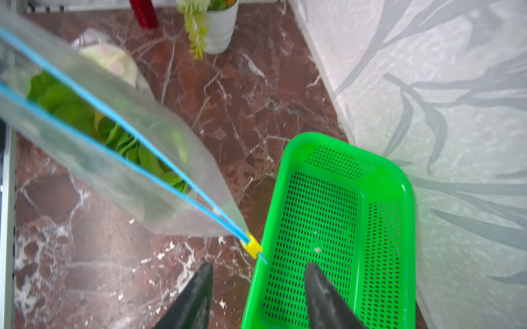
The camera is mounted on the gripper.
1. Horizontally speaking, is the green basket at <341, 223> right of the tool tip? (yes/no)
Yes.
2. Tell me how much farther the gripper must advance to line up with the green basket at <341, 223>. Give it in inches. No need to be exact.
10
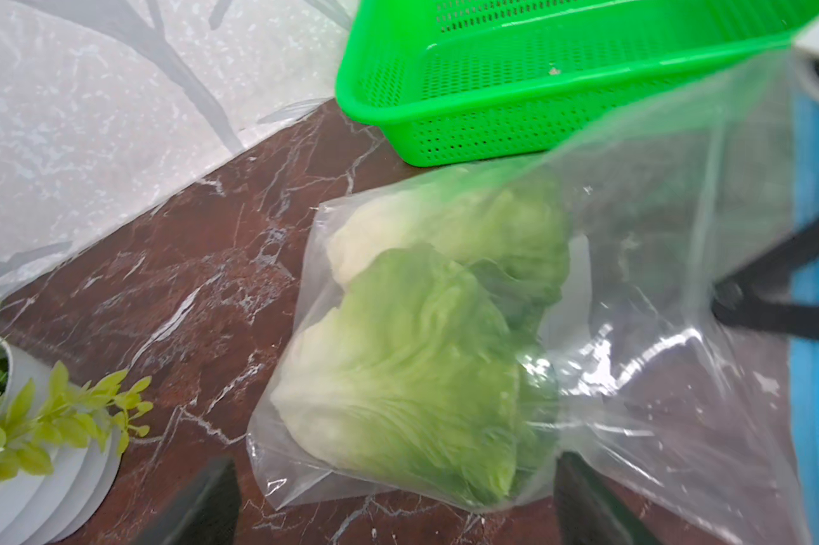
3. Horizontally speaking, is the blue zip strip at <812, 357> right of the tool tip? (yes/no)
Yes.
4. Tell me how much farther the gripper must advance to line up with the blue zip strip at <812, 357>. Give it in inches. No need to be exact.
2
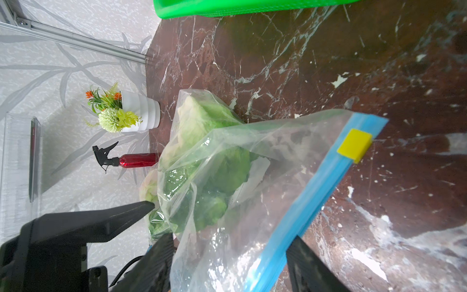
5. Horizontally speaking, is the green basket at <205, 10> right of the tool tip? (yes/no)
No.
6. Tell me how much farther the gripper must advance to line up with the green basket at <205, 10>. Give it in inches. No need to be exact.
6
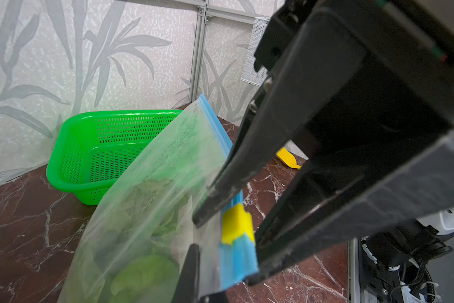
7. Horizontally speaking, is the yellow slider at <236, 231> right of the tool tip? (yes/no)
Yes.
